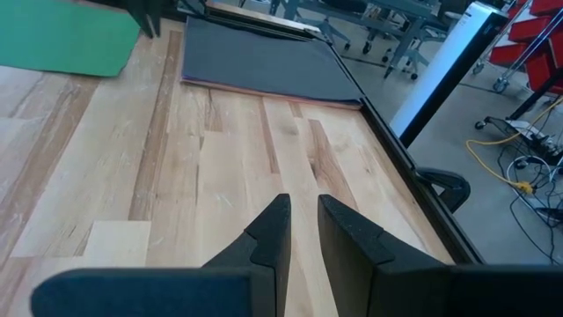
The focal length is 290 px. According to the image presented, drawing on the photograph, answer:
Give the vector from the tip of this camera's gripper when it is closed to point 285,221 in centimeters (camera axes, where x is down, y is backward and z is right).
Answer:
(-0.1, 2.8, -0.9)

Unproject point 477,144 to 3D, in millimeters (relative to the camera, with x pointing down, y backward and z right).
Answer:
(-132, -2402, 1662)

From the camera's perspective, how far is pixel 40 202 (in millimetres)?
232

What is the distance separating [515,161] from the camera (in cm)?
228.6

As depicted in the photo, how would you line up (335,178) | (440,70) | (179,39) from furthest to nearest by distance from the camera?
(440,70) → (179,39) → (335,178)

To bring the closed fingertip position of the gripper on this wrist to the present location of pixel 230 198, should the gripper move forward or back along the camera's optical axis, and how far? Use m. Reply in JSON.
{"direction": "forward", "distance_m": 0.182}

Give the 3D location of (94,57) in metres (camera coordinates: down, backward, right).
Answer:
(-0.142, -0.394, -0.258)

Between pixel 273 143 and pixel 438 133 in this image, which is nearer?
pixel 273 143

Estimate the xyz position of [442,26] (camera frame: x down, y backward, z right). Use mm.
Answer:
(-1366, -2906, 1662)

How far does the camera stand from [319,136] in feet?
1.364

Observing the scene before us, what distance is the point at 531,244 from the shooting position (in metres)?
1.678

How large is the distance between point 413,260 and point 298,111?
0.397m

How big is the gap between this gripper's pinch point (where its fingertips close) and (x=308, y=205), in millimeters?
208

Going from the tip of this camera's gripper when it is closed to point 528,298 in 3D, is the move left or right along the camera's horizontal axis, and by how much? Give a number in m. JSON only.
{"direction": "right", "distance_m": 0.021}

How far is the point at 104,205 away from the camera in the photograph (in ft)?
0.810

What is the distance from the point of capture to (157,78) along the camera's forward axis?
40.4 centimetres

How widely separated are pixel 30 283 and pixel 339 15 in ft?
10.279

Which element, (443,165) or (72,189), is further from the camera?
(443,165)

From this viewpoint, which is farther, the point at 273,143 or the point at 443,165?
the point at 443,165

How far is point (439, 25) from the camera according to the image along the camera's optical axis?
2898 mm

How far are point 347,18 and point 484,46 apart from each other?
1.926 metres

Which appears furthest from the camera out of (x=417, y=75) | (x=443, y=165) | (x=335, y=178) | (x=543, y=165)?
(x=417, y=75)

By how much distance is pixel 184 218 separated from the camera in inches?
10.24

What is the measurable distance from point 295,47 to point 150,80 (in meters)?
0.322

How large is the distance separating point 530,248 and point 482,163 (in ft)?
2.463

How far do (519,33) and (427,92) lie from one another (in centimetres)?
318.8

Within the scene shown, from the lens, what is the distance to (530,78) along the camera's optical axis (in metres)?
3.274
